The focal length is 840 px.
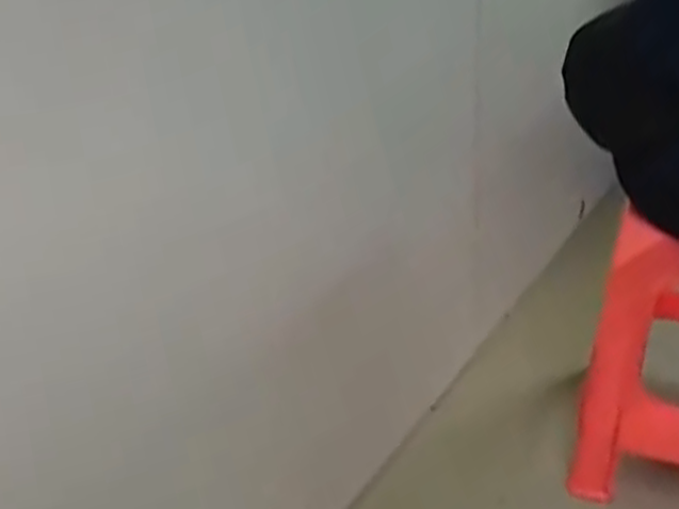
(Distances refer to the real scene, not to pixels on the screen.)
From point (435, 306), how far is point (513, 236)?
197mm

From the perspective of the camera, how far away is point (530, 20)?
1.298 m

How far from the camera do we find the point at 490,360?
1.514 metres

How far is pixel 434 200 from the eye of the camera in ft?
4.494

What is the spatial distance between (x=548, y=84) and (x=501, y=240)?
0.978 ft

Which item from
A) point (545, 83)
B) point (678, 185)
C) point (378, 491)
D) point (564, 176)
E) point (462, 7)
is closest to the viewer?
point (678, 185)

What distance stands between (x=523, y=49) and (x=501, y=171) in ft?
0.720

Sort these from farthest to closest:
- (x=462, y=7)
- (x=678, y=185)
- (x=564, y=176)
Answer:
(x=564, y=176) > (x=462, y=7) > (x=678, y=185)

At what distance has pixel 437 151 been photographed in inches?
50.87

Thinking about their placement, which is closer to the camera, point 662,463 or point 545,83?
point 662,463

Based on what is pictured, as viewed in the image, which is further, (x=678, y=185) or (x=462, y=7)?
(x=462, y=7)

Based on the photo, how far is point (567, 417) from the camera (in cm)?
136.9

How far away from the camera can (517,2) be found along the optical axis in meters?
1.248

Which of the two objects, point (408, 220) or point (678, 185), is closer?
point (678, 185)

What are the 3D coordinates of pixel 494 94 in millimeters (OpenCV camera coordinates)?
(244, -253, 1312)

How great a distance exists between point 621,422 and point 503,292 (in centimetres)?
46.4

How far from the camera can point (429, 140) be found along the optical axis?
125.5 cm

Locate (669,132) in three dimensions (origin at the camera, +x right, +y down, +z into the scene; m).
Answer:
(0.401, -0.148, 1.001)

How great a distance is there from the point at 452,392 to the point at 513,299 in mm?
294

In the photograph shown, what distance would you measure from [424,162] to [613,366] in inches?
16.37

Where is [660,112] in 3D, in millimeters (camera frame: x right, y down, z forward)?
(388, -172, 997)

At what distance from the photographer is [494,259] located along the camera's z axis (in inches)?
60.88

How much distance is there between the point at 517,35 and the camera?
1.287 m
